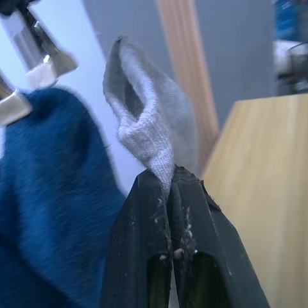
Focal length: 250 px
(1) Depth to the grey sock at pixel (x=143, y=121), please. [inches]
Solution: Its depth is about 3.3 inches.
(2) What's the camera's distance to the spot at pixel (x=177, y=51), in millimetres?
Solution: Roughly 335 millimetres from the viewpoint.
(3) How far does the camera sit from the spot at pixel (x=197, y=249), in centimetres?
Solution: The spot at pixel (x=197, y=249) sits about 5.8 centimetres away.
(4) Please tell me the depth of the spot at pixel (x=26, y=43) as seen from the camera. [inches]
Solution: I'd estimate 4.6 inches.
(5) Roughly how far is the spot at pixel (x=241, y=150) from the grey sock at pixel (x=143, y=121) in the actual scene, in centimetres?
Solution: About 29.9 centimetres.
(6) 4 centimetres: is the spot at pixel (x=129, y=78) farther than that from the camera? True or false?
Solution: True.
